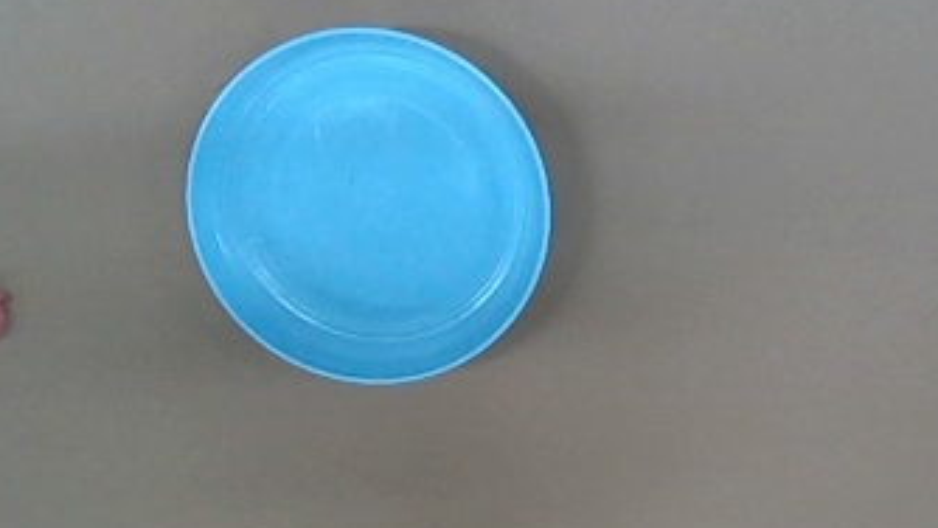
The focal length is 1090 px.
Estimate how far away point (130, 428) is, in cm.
64.9
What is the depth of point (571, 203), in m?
0.608
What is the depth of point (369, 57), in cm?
58.3
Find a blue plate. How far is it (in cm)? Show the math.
Location: (369, 209)
Edges: (189, 206), (549, 206)
Size in the image = 549 - 189 = 360 px
Real size: about 19.6 cm
Distance = focal length * real size / size in the image = 1090 * 19.6 / 360 = 59.3 cm
